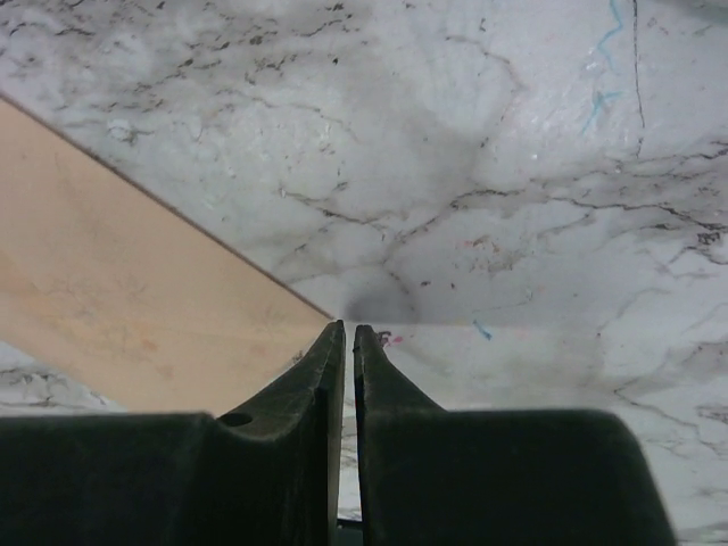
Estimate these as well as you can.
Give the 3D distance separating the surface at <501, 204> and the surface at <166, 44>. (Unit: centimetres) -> approx. 9.8 cm
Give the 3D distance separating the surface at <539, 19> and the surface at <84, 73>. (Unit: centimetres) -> approx. 11.7 cm
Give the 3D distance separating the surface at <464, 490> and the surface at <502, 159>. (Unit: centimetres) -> approx. 10.4 cm
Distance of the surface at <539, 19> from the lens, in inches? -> approx. 3.9 in
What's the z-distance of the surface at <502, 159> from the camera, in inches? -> approx. 4.7 in
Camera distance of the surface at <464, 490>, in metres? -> approx. 0.031 m
